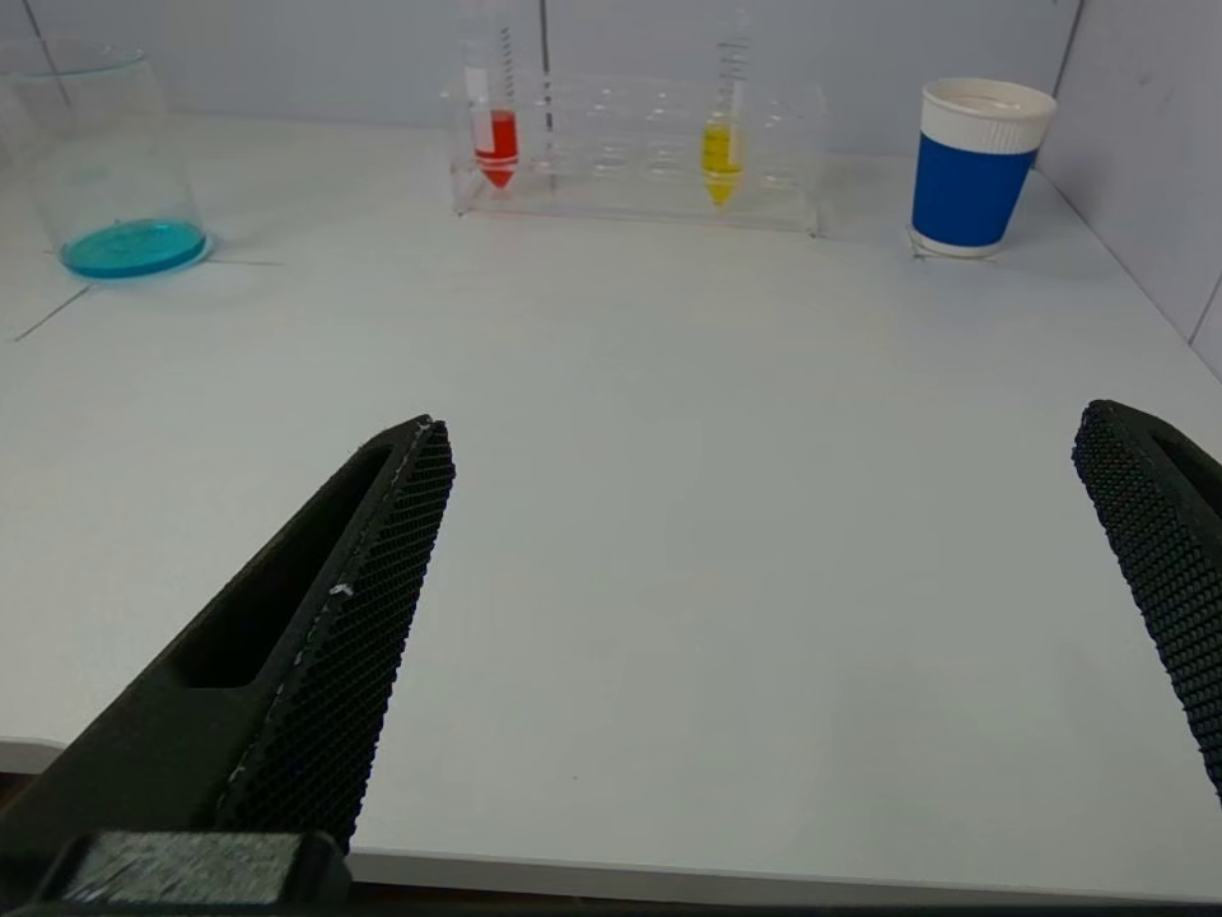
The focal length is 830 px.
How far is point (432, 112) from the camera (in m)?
0.669
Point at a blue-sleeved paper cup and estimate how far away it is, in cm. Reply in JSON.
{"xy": [984, 116], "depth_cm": 45.7}
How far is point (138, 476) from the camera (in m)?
0.316
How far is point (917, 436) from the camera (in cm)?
36.3
